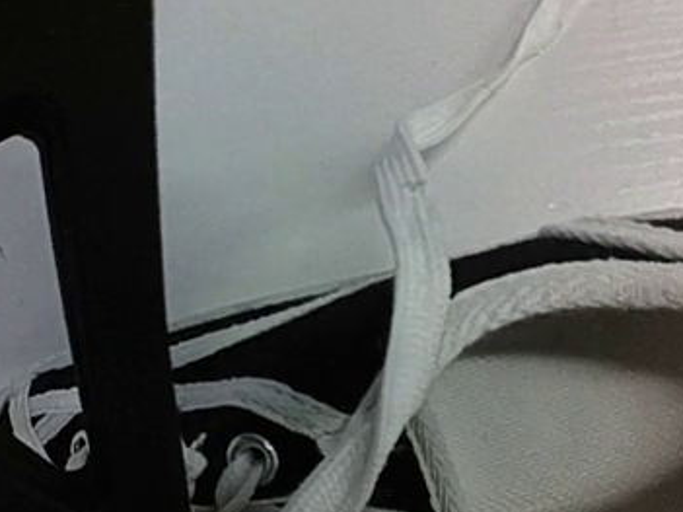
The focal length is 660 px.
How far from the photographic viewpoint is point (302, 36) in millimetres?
192

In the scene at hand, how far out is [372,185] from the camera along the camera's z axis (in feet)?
0.58

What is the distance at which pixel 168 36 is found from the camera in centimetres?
20.4

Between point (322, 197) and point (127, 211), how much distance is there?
11.7cm

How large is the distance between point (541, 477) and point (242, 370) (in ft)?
0.20

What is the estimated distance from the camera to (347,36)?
0.19 m

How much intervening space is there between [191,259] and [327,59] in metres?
0.07

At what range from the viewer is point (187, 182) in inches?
7.55

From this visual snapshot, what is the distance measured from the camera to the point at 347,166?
18.0 centimetres

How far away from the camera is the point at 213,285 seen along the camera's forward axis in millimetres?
183

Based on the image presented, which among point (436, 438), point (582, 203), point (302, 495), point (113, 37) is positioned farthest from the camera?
point (582, 203)

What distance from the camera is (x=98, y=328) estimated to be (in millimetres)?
67

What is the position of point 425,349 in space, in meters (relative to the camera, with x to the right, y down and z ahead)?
(0.012, 0.013, 0.093)

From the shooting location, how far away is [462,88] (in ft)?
0.58

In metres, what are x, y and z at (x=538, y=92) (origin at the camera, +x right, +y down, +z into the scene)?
(0.053, -0.044, 0.170)

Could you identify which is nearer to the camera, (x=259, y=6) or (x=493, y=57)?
(x=493, y=57)

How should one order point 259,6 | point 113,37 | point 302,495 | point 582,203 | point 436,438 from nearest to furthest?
1. point 113,37
2. point 302,495
3. point 436,438
4. point 582,203
5. point 259,6

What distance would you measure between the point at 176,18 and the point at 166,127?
3.9 cm

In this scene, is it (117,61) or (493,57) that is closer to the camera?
(117,61)

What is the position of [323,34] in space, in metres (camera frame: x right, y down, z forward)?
(-0.004, -0.066, 0.190)

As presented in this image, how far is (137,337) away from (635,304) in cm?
6.6

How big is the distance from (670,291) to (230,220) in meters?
0.13
